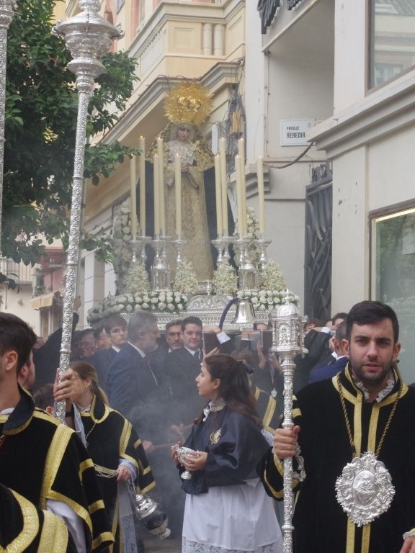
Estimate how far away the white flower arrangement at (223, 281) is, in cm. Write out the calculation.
Endpoints: (225, 262), (225, 295)
Real size ≈ 35.4 cm
Size in pixels = 295 - 262 = 33 px
Focal length ≈ 1190 px
Depth = focal length * real size / size in pixels = 1190 * 35.4 / 33 = 1276.5 cm
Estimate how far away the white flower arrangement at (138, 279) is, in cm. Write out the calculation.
Endpoints: (136, 262), (136, 293)
Real size ≈ 33.2 cm
Size in pixels = 293 - 262 = 31 px
Depth = focal length * real size / size in pixels = 1190 * 33.2 / 31 = 1274.5 cm
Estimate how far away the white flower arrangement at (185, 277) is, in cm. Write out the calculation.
Endpoints: (185, 260), (185, 294)
Real size ≈ 36.7 cm
Size in pixels = 294 - 260 = 34 px
Depth = focal length * real size / size in pixels = 1190 * 36.7 / 34 = 1284.5 cm
